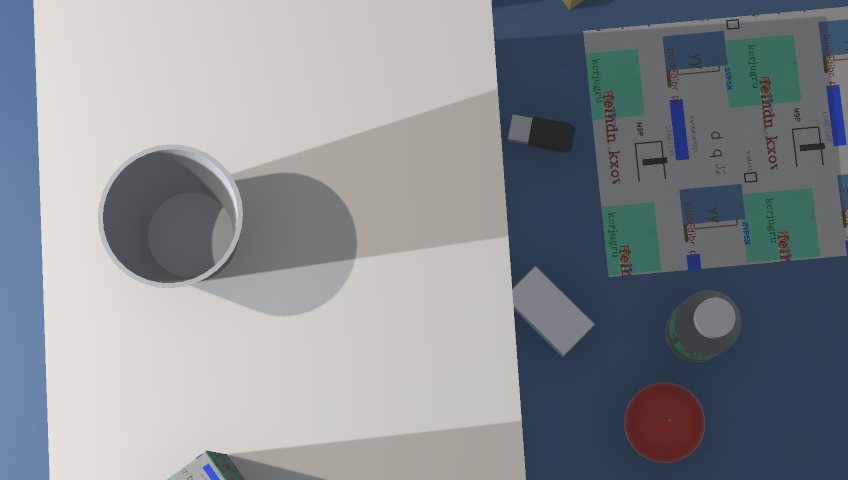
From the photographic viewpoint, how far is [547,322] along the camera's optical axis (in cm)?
144.2

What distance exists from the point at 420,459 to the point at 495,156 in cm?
19.9

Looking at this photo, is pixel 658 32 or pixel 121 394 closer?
pixel 121 394

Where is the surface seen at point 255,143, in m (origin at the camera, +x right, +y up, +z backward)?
(-0.109, 0.062, -1.148)

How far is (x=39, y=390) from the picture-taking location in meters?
1.47

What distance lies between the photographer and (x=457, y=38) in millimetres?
1154

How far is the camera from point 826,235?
4.818 ft

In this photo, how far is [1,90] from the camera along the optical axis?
1506mm

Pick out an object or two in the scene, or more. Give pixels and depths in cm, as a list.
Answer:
- plug [542, 133]: 147.0 cm
- box [550, 312]: 144.3 cm

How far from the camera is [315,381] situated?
1124 mm

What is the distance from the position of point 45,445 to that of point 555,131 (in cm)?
49.3

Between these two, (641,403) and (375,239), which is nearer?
(375,239)

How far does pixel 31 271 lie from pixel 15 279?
1.5 cm

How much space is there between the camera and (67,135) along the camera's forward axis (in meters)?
1.15

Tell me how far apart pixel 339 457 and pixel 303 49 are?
0.27 m

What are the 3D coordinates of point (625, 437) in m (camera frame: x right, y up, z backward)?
(0.164, -0.161, -1.450)

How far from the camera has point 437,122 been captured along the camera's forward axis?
114.6cm

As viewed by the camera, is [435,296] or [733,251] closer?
[435,296]
